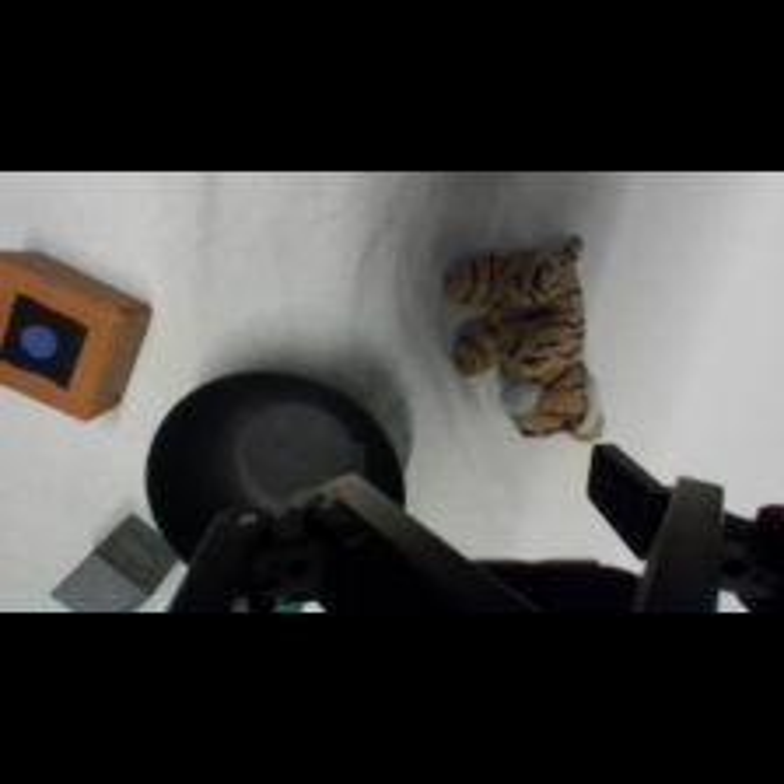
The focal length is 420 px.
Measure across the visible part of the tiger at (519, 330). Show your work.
Physical span ≈ 12.4 cm
Edge pixels: (511, 253), (532, 434)
Apparent span = √((532 - 511)² + (434 - 253)²) = 182 px
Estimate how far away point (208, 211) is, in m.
0.295
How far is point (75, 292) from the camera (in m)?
0.276
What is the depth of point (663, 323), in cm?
31.1
